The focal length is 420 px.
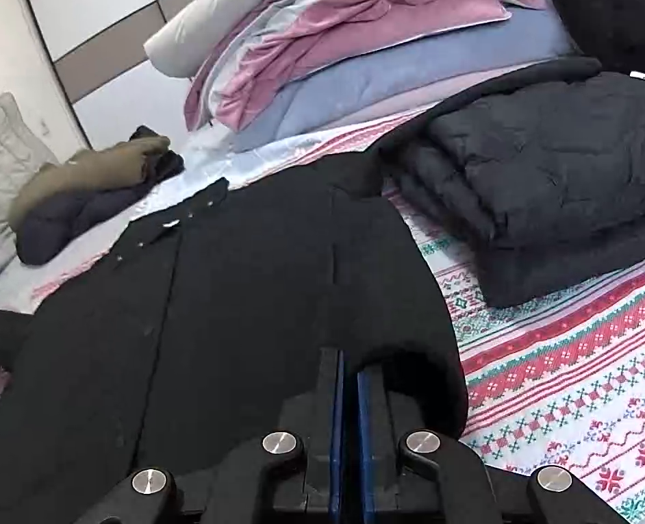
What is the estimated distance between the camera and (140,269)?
56.5 cm

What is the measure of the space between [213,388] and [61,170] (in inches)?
43.01

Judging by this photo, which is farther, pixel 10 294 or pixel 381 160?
pixel 10 294

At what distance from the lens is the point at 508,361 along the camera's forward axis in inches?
10.38

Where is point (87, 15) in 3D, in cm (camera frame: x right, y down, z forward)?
(-135.7, -136.5, 182.0)

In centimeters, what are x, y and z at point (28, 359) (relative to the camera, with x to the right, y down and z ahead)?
(-39.8, 13.3, 45.9)

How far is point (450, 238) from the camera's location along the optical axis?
15.97 inches

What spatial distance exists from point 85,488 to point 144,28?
7.723 ft

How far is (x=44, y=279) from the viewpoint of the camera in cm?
83.0

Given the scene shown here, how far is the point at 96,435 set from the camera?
303 millimetres

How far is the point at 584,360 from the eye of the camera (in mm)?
235

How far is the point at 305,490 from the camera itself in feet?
0.23

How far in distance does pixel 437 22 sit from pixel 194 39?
51.5cm

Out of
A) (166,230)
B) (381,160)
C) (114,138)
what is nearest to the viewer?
(381,160)

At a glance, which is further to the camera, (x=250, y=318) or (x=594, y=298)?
(x=250, y=318)

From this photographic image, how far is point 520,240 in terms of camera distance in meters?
0.26

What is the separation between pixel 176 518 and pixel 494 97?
17.30 inches

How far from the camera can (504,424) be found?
0.23 m

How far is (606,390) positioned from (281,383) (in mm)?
220

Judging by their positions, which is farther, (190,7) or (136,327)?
(190,7)

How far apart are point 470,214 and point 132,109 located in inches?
92.66

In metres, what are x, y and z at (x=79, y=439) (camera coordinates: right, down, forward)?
(-0.216, 0.157, 0.304)

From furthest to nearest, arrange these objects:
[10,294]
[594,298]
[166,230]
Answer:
[10,294], [166,230], [594,298]
